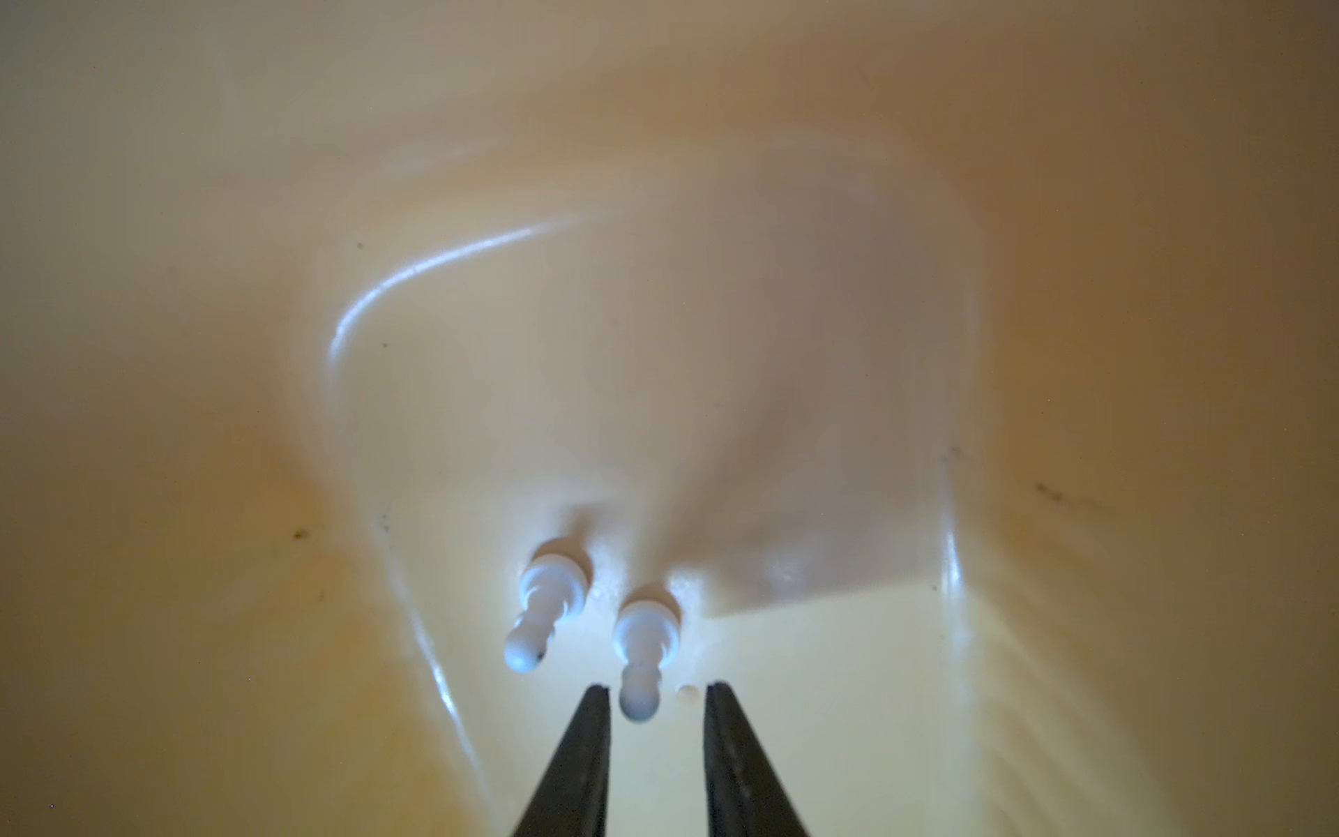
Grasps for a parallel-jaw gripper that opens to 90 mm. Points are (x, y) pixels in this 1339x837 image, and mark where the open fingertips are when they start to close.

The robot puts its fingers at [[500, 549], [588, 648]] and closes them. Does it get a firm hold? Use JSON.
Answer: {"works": true}

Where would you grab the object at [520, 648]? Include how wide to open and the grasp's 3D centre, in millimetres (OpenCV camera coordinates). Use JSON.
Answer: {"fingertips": [[490, 559], [607, 630]], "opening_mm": 30, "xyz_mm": [-24, 32, 105]}

